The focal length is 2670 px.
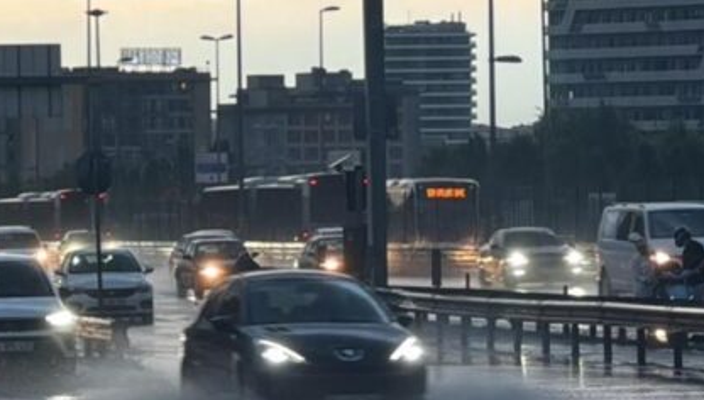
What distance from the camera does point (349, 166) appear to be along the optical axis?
45043 millimetres

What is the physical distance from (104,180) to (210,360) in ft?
54.5

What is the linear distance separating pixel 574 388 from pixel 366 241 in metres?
14.9

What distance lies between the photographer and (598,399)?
2802 cm

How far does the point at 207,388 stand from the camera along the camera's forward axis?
1037 inches

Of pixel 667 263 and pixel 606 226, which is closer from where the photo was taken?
pixel 667 263

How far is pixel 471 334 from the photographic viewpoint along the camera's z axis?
44.6 metres

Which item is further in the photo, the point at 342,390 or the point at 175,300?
the point at 175,300

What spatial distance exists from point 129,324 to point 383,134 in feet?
28.9

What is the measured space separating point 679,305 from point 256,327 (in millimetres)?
10213

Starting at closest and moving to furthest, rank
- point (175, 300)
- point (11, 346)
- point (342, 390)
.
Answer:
point (342, 390) → point (11, 346) → point (175, 300)

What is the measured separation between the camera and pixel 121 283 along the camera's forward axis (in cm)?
5016

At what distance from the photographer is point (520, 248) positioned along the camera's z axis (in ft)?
209

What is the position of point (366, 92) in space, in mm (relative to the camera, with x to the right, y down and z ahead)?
(234, -1747, 43458)

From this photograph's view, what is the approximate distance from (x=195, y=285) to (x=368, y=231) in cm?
2217

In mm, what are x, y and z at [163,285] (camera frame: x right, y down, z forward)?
(-5471, 2481, 77640)

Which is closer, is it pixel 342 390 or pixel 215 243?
pixel 342 390

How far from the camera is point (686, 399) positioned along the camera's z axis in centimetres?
2780

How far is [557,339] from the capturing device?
42.1 m

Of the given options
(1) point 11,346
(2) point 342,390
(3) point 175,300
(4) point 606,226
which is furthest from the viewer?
(3) point 175,300

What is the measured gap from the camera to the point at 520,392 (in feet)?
92.1

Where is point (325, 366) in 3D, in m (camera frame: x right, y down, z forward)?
(-0.24, 1.53, 24.42)

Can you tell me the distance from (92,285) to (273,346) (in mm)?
25898
